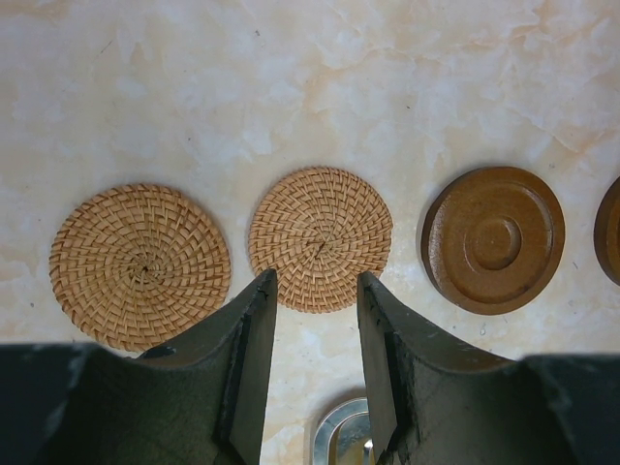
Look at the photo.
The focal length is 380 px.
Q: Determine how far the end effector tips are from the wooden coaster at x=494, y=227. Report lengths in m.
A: Approximately 0.182 m
